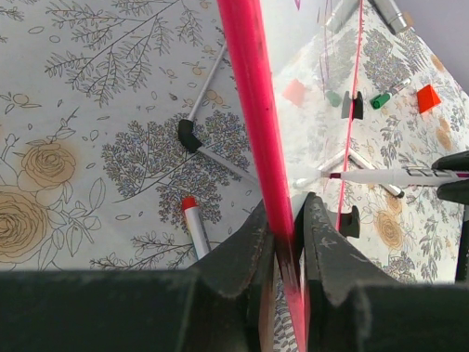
how far in front of the tool tip is the floral table cover @ column 37, row 68, along the approach

12.0 centimetres

State the lateral offset of the floral table cover @ column 37, row 68 with respect to the gripper tips.

15.9 centimetres left

